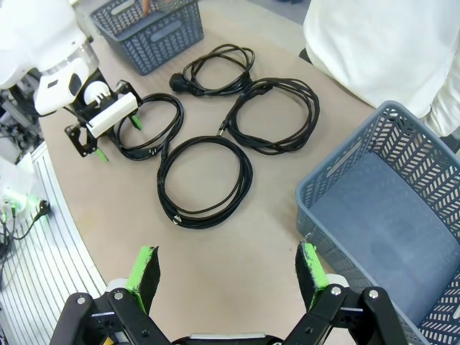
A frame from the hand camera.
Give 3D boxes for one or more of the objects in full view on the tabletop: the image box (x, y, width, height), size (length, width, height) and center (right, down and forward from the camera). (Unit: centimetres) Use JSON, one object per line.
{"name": "coiled black cable", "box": [219, 78, 101, 77], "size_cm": [17.1, 15.6, 2.7], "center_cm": [8.4, -11.1, 47.0]}
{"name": "coiled black cable", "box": [170, 44, 85, 52], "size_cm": [17.2, 16.4, 3.4], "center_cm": [-3.0, -23.5, 54.3]}

